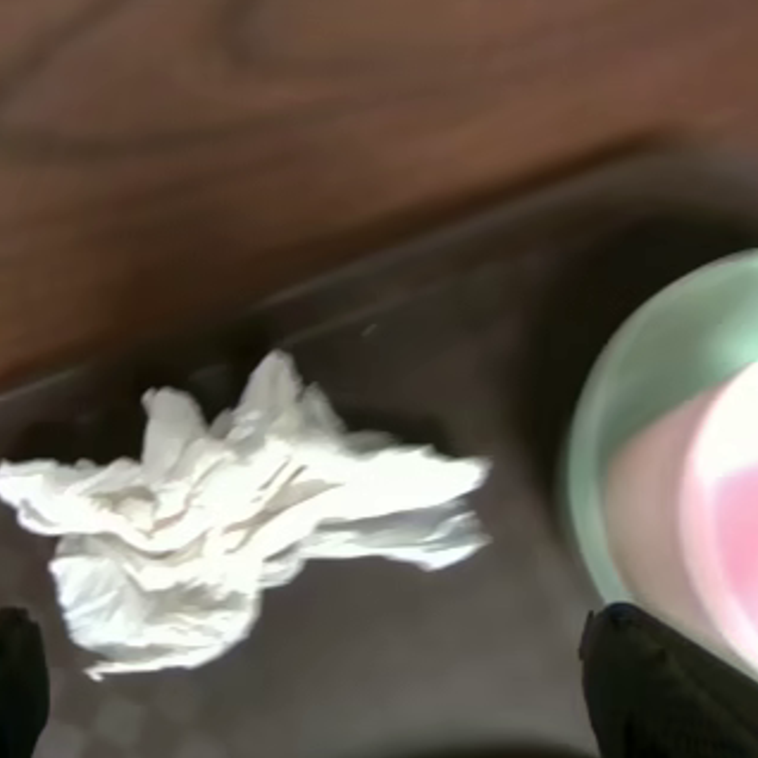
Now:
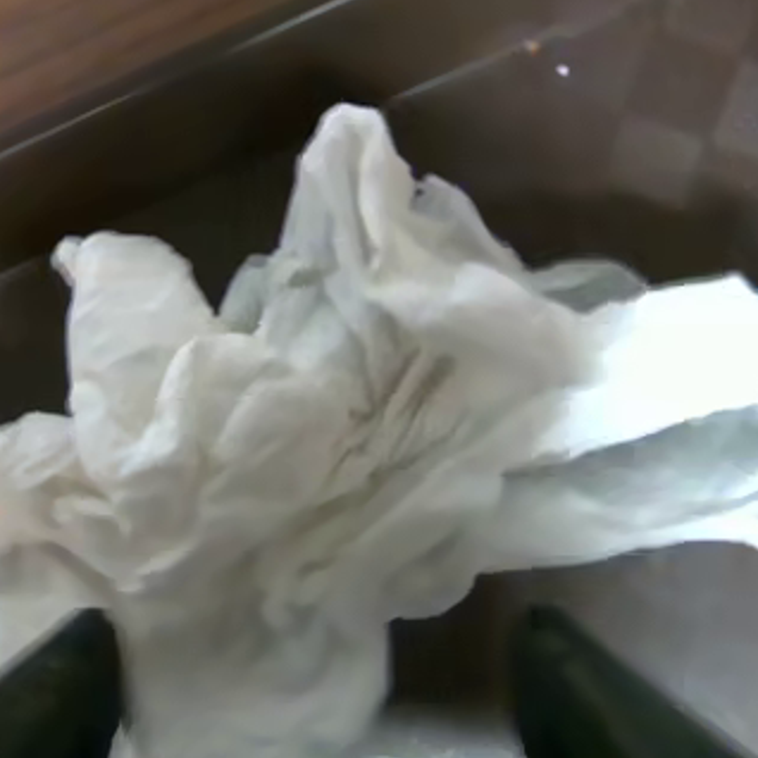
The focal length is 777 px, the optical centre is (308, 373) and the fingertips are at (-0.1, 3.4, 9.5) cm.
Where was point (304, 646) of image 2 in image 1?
[220, 590]
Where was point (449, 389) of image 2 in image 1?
[301, 479]
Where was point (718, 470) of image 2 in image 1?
[414, 530]
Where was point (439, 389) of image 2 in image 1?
[297, 478]
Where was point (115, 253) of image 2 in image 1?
[171, 399]
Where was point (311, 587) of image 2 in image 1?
[228, 561]
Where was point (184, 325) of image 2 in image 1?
[195, 434]
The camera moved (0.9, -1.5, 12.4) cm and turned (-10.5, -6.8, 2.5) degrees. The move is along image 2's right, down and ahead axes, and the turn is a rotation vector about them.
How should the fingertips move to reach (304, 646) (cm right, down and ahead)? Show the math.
Match in image 1: (220, 590)
Lens distortion: small
Without the rotation = (220, 590) rotated by (10.5, 6.8, -2.5) degrees = (320, 443)
Parallax in y = 443 − 646 = -203 px
Pixels from centre = 443 − 373 = 70 px
Depth = (focal length × move down − pixels from centre × move ahead) / parallax = (777 × (-1.5) − 70 × 12.4) / (-203) = (-1165.5 − 868) / (-203) = -2033.5 / (-203) = 10.0 cm
Right of the camera = (x − centre x) × depth / focal length = (304 − 308) × 10.0 / 777 = -0.1 cm
Down from the camera = (y − centre y) × depth / focal length = (646 − 373) × 10.0 / 777 = 3.5 cm
From the fingertips = (right, down, depth) − fingertips = (-0.1, 3.5, 10.0) − (-0.1, 3.4, 9.5) = (0.0, 0.1, 0.5) cm
Would closing now pinch that exact spot? yes
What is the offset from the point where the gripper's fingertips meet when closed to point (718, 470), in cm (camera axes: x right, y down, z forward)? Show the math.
Match in image 1: (414, 530)
Lens distortion: small
Without the rotation = (414, 530) rotated by (10.5, 6.8, -2.5) degrees = (511, 381)
Parallax in x = 511 − 718 = -207 px
Pixels from centre = 511 − 308 = 203 px
Depth = (focal length × move right − pixels from centre × move ahead) / parallax = (777 × 0.9 − 203 × 12.4) / (-207) = (699.3 − 2517.2) / (-207) = -1817.9 / (-207) = 8.8 cm
Right of the camera = (x − centre x) × depth / focal length = (718 − 308) × 8.8 / 777 = 4.6 cm
Down from the camera = (y − centre y) × depth / focal length = (470 − 373) × 8.8 / 777 = 1.1 cm
From the fingertips = (right, down, depth) − fingertips = (4.6, 1.1, 8.8) − (-0.1, 3.4, 9.5) = (4.7, -2.3, -0.7) cm
Would closing now pinch that exact spot? no
